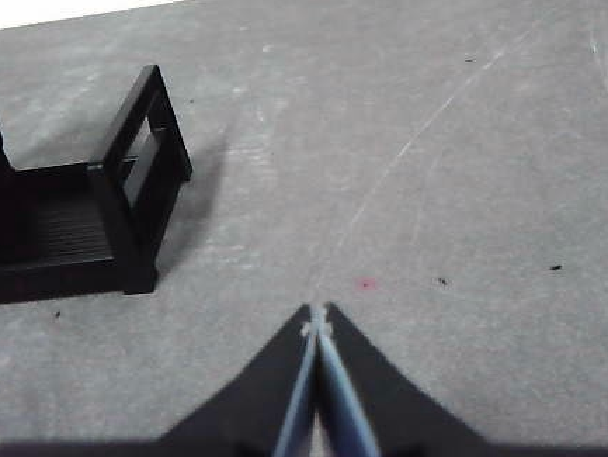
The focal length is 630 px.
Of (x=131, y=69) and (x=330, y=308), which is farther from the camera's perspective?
(x=131, y=69)

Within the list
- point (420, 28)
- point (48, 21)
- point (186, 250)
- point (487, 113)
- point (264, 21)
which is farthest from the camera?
point (48, 21)

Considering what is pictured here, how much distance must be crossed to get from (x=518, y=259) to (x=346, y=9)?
0.412m

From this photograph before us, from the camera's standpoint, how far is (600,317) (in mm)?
272

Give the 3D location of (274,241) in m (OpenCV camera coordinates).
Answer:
(-0.016, 0.007, 0.354)

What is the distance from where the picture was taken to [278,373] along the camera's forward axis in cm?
9.8

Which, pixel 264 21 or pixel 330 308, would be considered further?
pixel 264 21

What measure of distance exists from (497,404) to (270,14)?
517 millimetres

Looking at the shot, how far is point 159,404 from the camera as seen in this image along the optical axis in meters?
0.277

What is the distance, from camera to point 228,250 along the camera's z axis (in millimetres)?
354

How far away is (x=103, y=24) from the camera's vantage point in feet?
2.381

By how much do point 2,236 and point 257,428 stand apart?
0.359 metres

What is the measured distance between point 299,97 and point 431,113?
111mm

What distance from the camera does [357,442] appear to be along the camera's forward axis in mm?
88

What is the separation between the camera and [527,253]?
30.9 centimetres

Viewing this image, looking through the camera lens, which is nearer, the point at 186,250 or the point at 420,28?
the point at 186,250

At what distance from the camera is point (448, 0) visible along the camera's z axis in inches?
23.75

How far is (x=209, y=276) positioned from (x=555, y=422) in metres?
0.181

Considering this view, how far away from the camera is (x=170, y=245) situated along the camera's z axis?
1.205ft

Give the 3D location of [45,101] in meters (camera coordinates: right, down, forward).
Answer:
(-0.231, -0.114, 0.570)

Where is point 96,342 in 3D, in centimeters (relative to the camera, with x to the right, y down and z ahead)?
(-10.1, 5.5, 31.4)

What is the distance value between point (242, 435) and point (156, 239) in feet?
0.969

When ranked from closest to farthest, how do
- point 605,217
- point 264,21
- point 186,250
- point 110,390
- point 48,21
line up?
point 110,390 < point 605,217 < point 186,250 < point 264,21 < point 48,21
